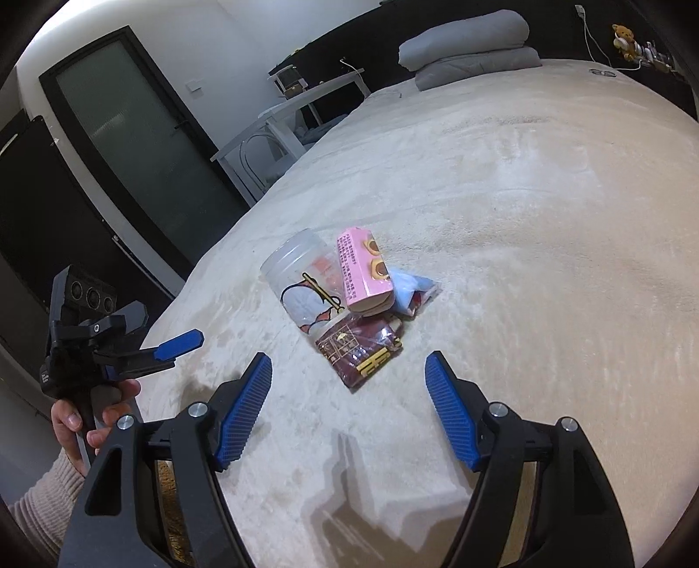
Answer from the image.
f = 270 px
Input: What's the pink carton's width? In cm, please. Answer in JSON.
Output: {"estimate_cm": 3.1}
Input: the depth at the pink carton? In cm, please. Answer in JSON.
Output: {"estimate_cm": 18.8}
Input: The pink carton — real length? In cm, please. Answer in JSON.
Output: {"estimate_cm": 7.0}
